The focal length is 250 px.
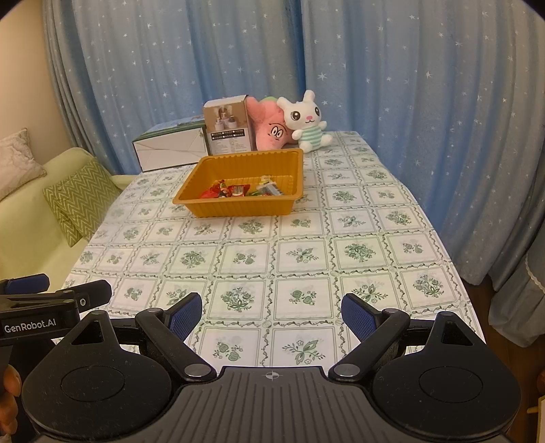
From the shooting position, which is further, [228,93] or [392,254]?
[228,93]

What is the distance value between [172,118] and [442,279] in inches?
48.84

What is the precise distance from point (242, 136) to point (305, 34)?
0.45 metres

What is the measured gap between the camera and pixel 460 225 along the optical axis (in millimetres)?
1053

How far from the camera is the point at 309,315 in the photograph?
13.71 inches

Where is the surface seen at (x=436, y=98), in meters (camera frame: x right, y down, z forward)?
(0.614, -0.511, 0.699)

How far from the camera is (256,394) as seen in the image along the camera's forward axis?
4.9cm

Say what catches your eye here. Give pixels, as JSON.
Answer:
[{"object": "snacks", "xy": [240, 190]}]

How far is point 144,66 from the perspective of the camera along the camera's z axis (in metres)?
0.93

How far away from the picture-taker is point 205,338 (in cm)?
33.8

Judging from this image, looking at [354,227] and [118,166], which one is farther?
[118,166]

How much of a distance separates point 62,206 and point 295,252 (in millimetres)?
1334

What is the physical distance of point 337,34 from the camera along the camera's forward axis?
649 millimetres

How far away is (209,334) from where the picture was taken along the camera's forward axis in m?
0.34

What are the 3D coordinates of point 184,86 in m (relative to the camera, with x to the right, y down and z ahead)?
(-0.395, -0.676, 0.958)

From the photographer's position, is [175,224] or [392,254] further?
[175,224]

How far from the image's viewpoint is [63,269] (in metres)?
1.00
